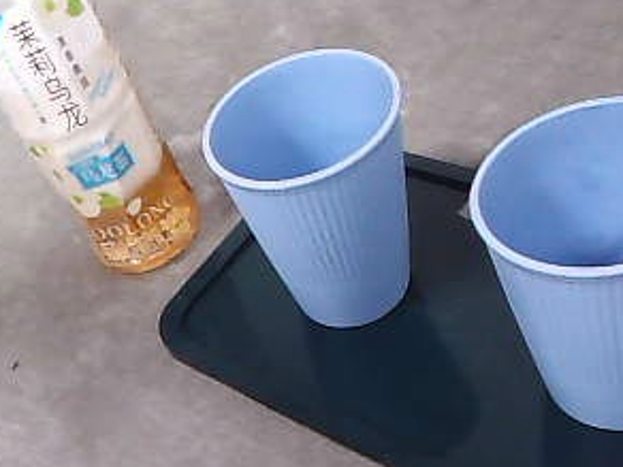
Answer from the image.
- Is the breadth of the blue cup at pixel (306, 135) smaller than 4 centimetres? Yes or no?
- No
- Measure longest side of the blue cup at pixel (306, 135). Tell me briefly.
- That's around 12.3 centimetres.
